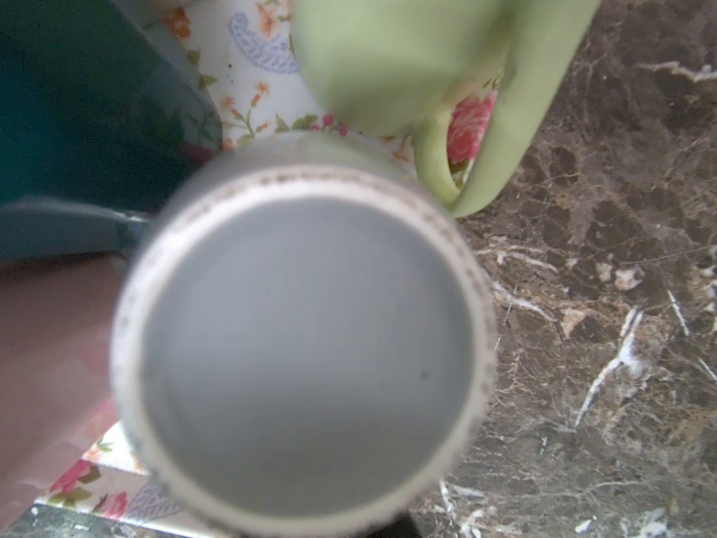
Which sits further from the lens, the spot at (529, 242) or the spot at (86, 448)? The spot at (529, 242).
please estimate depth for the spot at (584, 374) 18.2 cm.
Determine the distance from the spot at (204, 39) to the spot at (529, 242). 17.4 cm.
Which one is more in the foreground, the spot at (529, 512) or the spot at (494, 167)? The spot at (494, 167).
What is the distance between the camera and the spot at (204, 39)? 11.8 cm.
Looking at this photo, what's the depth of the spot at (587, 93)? 15.4 cm.
